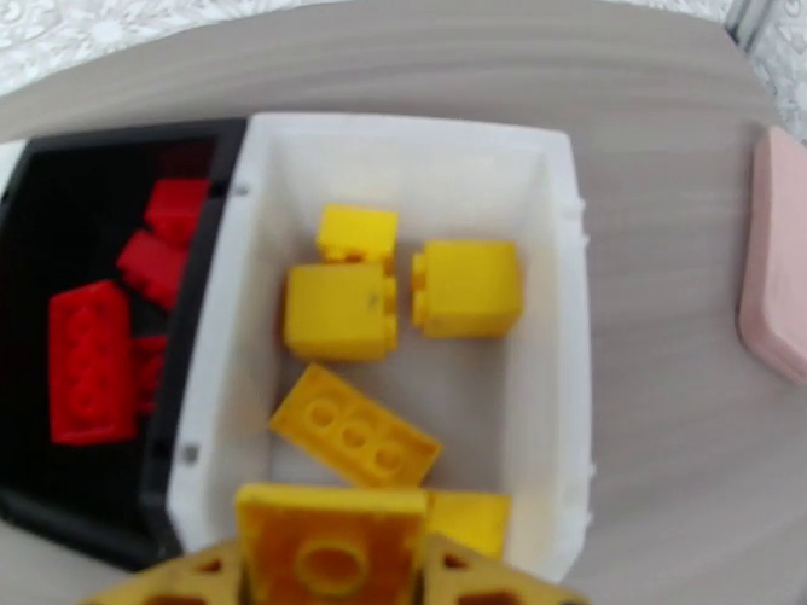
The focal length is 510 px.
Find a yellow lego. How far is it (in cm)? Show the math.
Position in the image: (347, 431)
Endpoints: (290, 394), (421, 479)
Size in the image = √((421 - 290)² + (479 - 394)²) = 156 px
Physical size ≈ 6.3 cm
Depth = focal length · physical size / size in the image = 510 · 6.3 / 156 = 20.6 cm
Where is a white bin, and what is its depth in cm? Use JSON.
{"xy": [505, 403], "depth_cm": 20.5}
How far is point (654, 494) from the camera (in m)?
0.18
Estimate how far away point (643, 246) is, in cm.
22.5
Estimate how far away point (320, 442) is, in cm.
20.0
